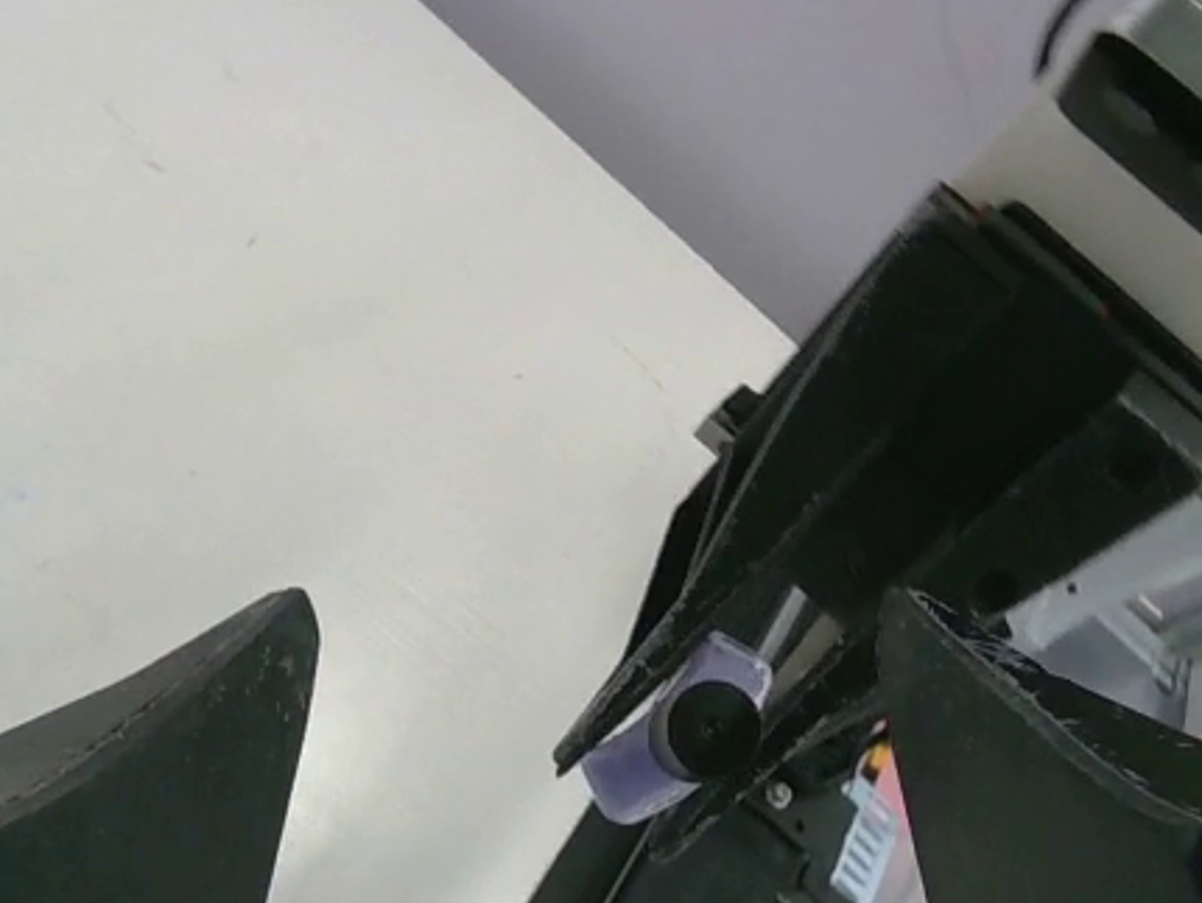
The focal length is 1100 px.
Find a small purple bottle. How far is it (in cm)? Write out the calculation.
Pixel: (697, 733)
Edges: (608, 818), (766, 664)
Apparent size = √((766 - 608)² + (818 - 664)²) = 221 px
Physical size ≈ 4.1 cm
Distance = focal length × physical size / apparent size = 1100 × 4.1 / 221 = 20.4 cm
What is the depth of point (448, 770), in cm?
53.5
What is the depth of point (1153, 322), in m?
0.195
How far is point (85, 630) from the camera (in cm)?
48.1
